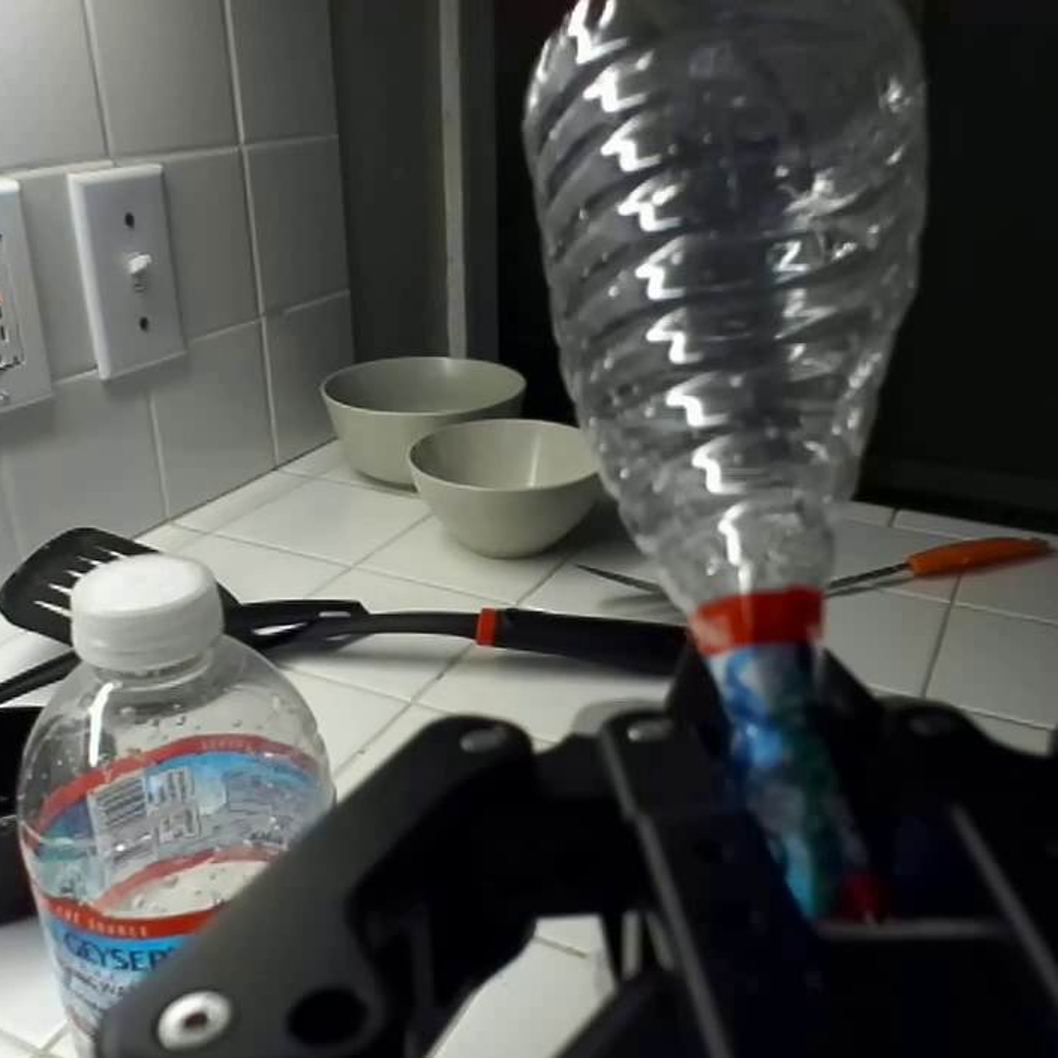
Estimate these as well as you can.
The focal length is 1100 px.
What's the distance from my viewpoint to the white cap seen at <146, 604>?
214 mm

For a two-finger grasp, how wide is the white cap seen at <146, 604>?
28 mm

